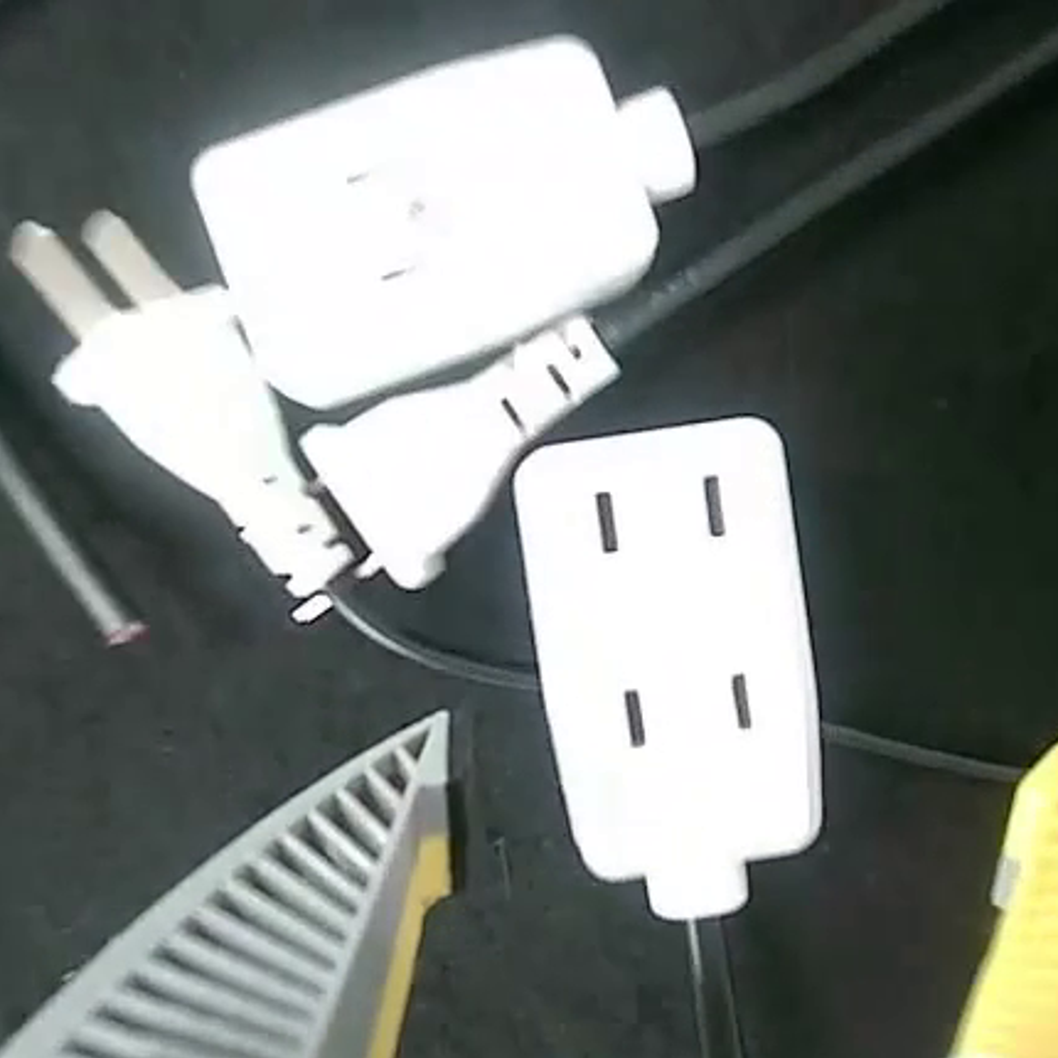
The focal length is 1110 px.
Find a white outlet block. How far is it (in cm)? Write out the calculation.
Position in the image: (672, 645)
Opposite edges: (644, 431), (708, 917)
Apparent span = sqrt((708 - 644)^2 + (917 - 431)^2) = 490 px
Real span: about 5.5 cm
Depth = focal length * real span / apparent span = 1110 * 5.5 / 490 = 12.5 cm
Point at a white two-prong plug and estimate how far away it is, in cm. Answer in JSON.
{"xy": [163, 370], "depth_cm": 14.0}
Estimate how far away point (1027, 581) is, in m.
0.146
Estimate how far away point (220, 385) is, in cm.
14.1
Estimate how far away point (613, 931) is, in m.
0.154
